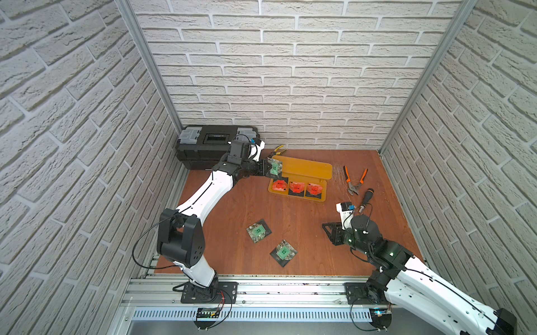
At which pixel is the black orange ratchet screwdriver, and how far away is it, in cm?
(370, 191), 101.3 cm
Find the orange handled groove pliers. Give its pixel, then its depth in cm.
(351, 189), 104.7 cm
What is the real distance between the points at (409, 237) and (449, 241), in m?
0.143
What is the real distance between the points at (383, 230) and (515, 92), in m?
0.633
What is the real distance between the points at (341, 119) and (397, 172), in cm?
43.1
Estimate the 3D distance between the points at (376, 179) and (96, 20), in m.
1.298
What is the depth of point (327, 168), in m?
0.958
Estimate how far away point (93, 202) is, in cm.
60.8
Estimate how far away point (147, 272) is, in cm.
82.0
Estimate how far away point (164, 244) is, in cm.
46.9
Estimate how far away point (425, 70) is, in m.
0.884
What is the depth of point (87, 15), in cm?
57.8
